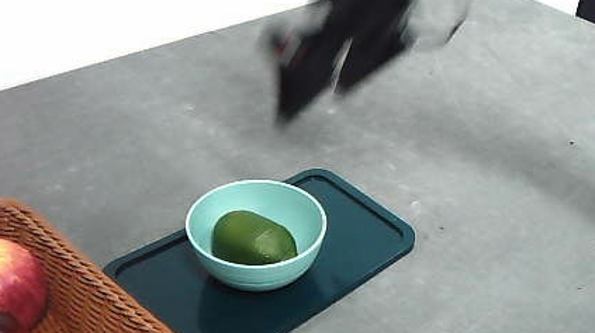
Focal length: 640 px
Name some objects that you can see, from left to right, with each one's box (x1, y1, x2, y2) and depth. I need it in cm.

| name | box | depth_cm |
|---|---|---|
| light green bowl | [186, 180, 326, 291] | 60.8 |
| green avocado | [211, 211, 298, 266] | 56.3 |

